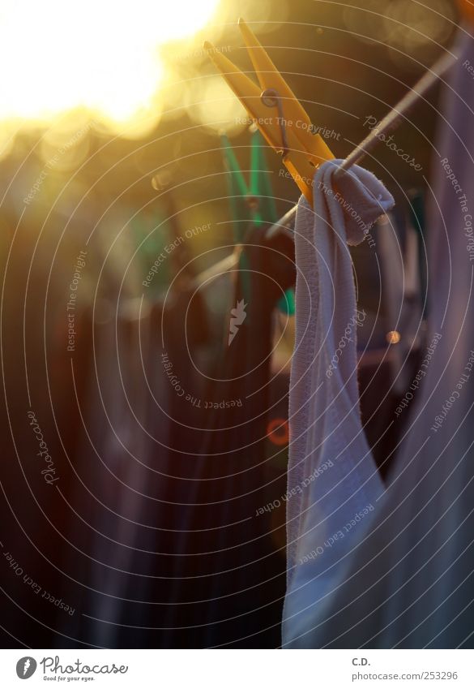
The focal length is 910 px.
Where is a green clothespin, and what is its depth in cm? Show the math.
Pixel: (252, 206)
Edge pixels: (252, 131), (283, 312)
Span in pixels = √((283 − 252)² + (312 − 131)²) = 184 px
Real span ≈ 8.3 cm
Distance = focal length × real span ÷ span in pixels = 910 × 8.3 ÷ 184 = 41.0 cm
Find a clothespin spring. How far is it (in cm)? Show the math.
Pixel: (271, 103)
Edge pixels: (269, 88), (287, 154)
Span in pixels = √((287 − 269)² + (154 − 88)²) = 68 px
Real span ≈ 2.5 cm
Distance = focal length × real span ÷ span in pixels = 910 × 2.5 ÷ 68 = 33.5 cm
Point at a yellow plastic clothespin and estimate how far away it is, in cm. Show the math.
Pixel: (275, 111)
Edge pixels: (240, 20), (311, 204)
Span in pixels = √((311 − 240)² + (204 − 20)²) = 197 px
Real span ≈ 7.2 cm
Distance = focal length × real span ÷ span in pixels = 910 × 7.2 ÷ 197 = 33.3 cm
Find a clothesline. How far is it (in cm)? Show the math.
Pixel: (380, 128)
Edge pixels: (268, 238), (456, 55)
Span in pixels = √((456 − 268)² + (238 − 55)²) = 262 px
Real span ≈ 8.9 cm
Distance = focal length × real span ÷ span in pixels = 910 × 8.9 ÷ 262 = 30.9 cm
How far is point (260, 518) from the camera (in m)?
0.38
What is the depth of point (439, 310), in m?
0.32
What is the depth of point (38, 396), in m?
0.41
